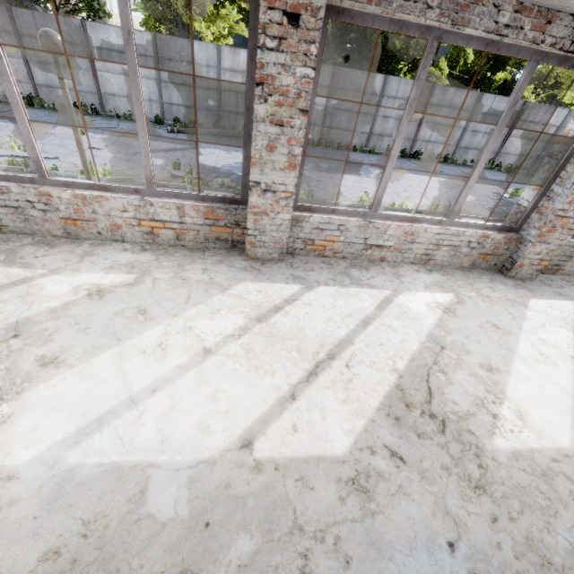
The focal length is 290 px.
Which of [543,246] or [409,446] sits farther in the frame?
[543,246]

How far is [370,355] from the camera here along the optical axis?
317cm

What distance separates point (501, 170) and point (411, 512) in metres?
22.4

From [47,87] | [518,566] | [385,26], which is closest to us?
[518,566]

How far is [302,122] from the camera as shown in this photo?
10.6 ft

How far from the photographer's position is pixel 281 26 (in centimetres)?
272

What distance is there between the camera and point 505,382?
314 centimetres

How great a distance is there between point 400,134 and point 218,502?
431 cm

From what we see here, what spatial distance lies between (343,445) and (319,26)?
12.5 feet

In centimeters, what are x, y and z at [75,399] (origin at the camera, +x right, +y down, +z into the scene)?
(-173, 92, 235)

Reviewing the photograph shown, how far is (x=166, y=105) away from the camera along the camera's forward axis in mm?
15398

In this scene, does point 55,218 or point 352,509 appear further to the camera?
point 55,218

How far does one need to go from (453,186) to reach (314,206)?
12.9 m

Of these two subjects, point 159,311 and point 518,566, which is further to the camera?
point 159,311

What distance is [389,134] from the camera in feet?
56.6

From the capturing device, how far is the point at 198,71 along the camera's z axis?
575 inches

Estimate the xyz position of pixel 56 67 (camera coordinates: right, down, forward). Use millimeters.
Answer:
(-3407, -3247, 4250)

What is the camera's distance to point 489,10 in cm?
293

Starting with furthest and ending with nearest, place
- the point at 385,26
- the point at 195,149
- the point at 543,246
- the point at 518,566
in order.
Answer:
1. the point at 195,149
2. the point at 543,246
3. the point at 385,26
4. the point at 518,566

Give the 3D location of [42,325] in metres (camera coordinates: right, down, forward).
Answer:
(-2.45, 0.38, 2.88)

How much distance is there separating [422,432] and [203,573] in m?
1.95

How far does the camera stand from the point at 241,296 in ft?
11.9

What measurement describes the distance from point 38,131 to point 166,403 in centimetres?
1462
